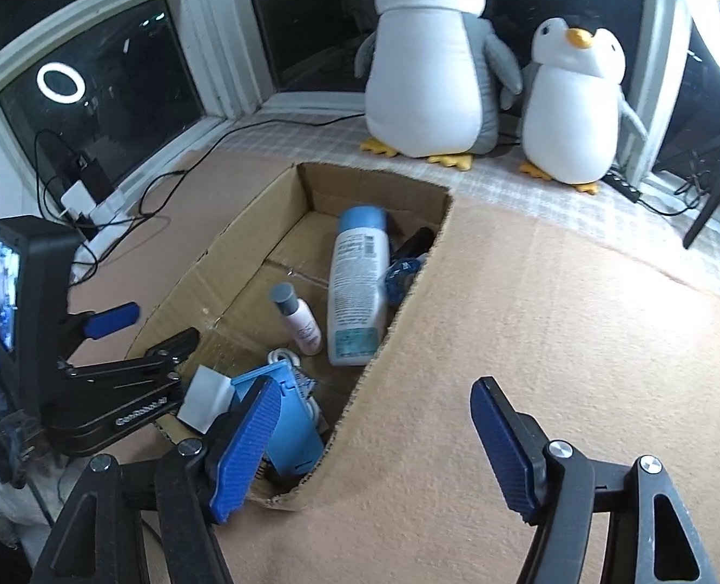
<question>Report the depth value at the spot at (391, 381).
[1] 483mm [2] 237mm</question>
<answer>[2]</answer>
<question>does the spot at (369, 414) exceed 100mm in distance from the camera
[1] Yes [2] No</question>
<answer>[1]</answer>
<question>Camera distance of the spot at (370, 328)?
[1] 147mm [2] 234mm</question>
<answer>[2]</answer>
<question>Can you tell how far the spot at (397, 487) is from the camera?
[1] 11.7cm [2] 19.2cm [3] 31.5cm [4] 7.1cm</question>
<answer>[2]</answer>
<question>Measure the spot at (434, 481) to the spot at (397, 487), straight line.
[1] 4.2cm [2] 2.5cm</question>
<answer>[2]</answer>
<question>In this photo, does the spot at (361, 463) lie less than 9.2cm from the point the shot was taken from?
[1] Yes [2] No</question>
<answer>[2]</answer>
